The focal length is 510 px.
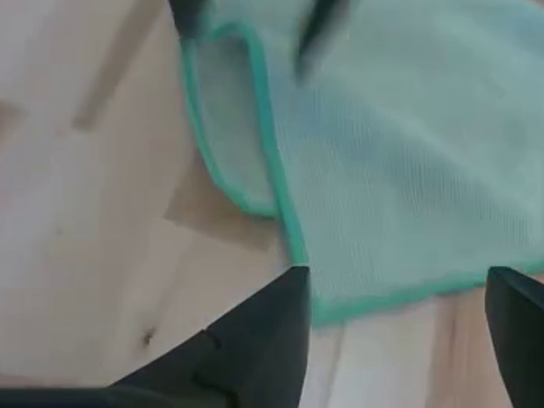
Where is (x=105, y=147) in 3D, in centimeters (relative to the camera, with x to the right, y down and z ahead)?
(-7.2, -2.5, 23.6)

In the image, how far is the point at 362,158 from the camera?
265 mm

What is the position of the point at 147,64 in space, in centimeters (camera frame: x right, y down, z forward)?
(-6.0, -6.8, 25.9)

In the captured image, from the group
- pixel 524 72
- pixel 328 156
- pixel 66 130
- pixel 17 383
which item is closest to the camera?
pixel 17 383

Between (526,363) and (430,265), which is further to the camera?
(430,265)

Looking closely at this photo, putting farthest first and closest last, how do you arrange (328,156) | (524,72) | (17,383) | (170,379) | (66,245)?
(524,72)
(328,156)
(66,245)
(17,383)
(170,379)

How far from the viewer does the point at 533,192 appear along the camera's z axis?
11.17 inches

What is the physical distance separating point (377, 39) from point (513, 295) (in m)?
0.251

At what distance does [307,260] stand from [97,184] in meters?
0.096

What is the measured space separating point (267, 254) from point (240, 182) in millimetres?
37

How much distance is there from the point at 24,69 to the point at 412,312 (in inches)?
8.18

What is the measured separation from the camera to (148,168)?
0.774 ft

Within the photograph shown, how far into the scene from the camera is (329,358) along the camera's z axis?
217 millimetres

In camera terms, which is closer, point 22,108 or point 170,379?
point 170,379

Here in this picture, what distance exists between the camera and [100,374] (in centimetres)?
19.8

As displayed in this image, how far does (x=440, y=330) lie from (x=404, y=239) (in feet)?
0.158

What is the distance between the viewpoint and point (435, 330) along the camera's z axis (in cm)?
23.3

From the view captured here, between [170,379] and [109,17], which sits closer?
[170,379]

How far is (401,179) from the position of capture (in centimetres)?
26.5

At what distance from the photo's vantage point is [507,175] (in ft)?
0.933

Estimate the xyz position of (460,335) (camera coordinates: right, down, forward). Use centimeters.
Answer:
(9.1, 6.4, 23.5)

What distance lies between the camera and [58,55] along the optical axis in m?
0.250

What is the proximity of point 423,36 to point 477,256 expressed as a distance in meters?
0.150
